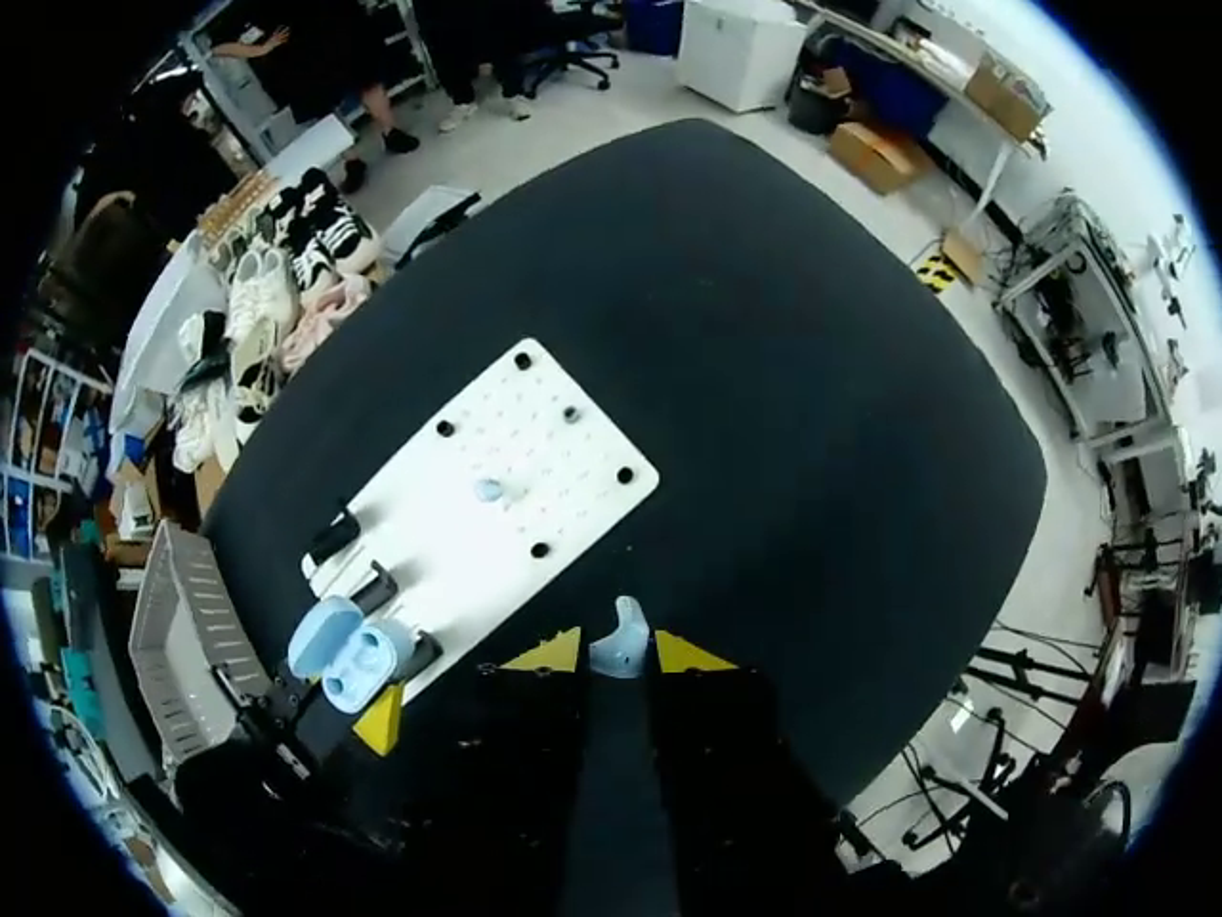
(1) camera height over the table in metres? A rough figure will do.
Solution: It's 0.30 metres up.
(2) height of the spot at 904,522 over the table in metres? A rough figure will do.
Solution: It's 0.00 metres up.
